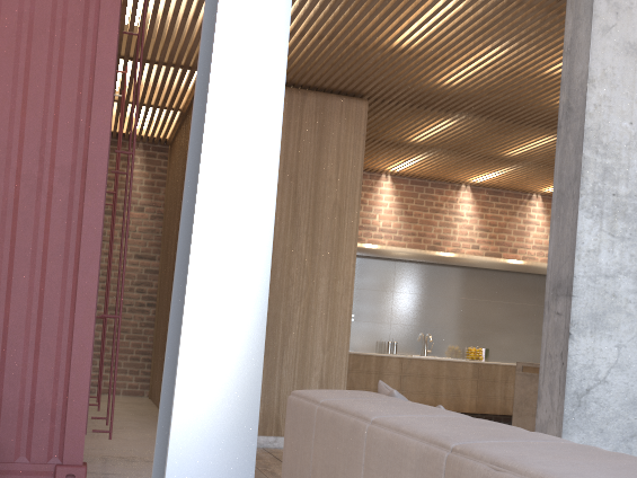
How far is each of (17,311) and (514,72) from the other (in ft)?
15.8

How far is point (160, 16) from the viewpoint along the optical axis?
7701 millimetres

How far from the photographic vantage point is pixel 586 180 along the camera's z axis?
5.27 meters

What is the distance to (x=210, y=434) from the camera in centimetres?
94

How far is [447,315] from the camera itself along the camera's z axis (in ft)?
42.3

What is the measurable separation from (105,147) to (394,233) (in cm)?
869

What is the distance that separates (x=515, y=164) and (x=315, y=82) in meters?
3.65

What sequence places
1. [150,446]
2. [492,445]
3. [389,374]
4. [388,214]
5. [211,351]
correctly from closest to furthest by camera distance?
1. [211,351]
2. [492,445]
3. [150,446]
4. [389,374]
5. [388,214]

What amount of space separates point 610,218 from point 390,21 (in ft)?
8.35

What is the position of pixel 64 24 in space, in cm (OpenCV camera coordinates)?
(-118, -99, 486)

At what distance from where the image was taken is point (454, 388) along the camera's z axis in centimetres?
1217

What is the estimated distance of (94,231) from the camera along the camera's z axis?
4.78 metres

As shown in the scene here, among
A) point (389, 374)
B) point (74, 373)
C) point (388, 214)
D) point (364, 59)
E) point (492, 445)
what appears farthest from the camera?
point (388, 214)

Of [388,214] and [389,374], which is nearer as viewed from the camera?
[389,374]

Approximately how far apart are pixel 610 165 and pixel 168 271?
22.0ft

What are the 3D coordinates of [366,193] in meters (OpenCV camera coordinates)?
(0.65, -0.60, 13.24)

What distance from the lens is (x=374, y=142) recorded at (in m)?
11.3

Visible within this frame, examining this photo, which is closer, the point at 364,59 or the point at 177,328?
the point at 177,328

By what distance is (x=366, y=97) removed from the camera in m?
9.32

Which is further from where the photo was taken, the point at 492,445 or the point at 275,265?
the point at 275,265

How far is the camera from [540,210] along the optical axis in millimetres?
13793

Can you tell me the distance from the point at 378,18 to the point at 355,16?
0.55ft

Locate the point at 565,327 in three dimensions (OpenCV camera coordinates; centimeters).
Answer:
(133, 47, 524)
